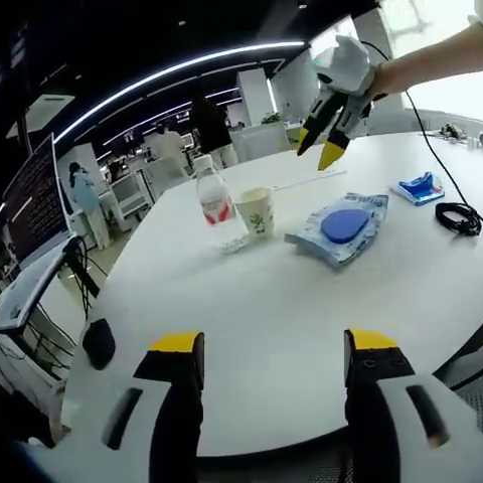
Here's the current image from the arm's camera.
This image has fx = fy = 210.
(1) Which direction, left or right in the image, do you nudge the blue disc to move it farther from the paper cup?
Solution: right
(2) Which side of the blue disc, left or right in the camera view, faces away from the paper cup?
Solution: right
